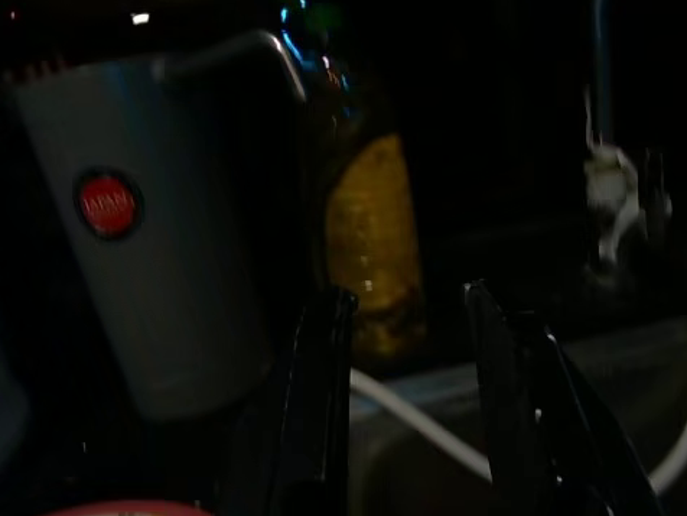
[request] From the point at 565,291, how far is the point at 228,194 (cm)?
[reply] ~28.9cm
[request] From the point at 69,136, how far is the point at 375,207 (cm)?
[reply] ~21.2cm
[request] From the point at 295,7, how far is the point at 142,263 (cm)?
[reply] ~20.6cm
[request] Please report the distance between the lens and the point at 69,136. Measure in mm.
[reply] ~346mm
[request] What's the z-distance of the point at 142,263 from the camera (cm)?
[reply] ~36.9cm
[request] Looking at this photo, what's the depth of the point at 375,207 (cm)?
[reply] ~44.1cm
